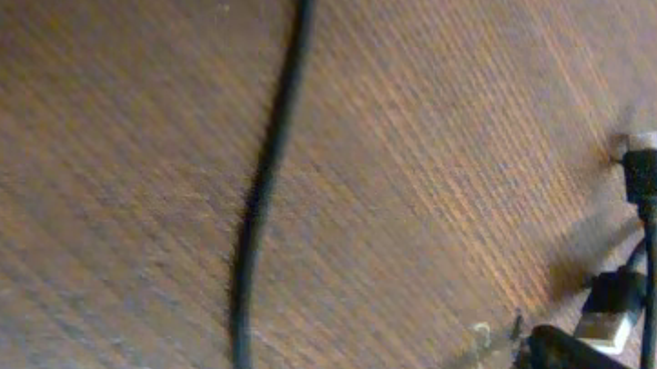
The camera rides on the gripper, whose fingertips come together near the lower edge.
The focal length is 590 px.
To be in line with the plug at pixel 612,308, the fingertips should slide 0.106 metres right.
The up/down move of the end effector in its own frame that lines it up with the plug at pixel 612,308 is 0.049 metres down.
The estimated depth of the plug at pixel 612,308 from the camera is 0.175 metres.
